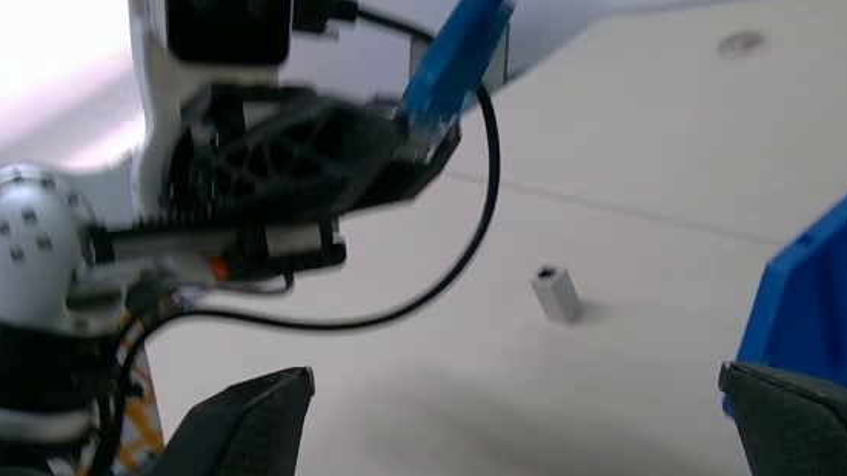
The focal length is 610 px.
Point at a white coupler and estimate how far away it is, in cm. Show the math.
Location: (555, 292)
Endpoints: (543, 266), (569, 323)
Size in the image = √((569 − 543)² + (323 − 266)²) = 63 px
Real size ≈ 4.2 cm
Depth = focal length × real size / size in the image = 610 × 4.2 / 63 = 40.7 cm
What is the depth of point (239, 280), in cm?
19.2
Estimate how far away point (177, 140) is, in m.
0.18
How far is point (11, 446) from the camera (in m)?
0.27
